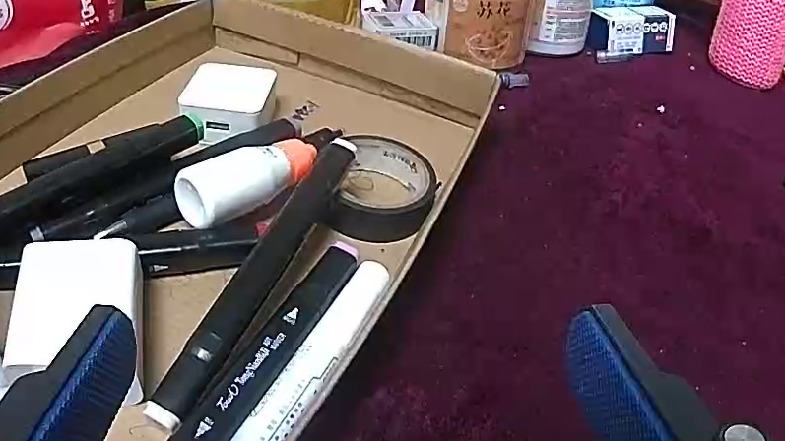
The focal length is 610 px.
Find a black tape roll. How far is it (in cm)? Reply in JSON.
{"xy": [387, 194], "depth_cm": 28.6}
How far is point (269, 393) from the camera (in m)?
0.185
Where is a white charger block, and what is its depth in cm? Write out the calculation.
Pixel: (228, 96)
Edges: (178, 101), (274, 106)
Apparent size = sqrt((274 - 178)**2 + (106 - 101)**2) = 96 px
Real size ~ 5.0 cm
Distance from the camera = focal length * real size / apparent size = 610 * 5.0 / 96 = 31.8 cm
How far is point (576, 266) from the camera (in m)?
0.269
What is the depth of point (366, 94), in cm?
37.9
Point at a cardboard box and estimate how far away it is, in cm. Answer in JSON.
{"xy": [343, 79], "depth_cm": 38.5}
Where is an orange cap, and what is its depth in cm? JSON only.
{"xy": [299, 155], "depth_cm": 27.6}
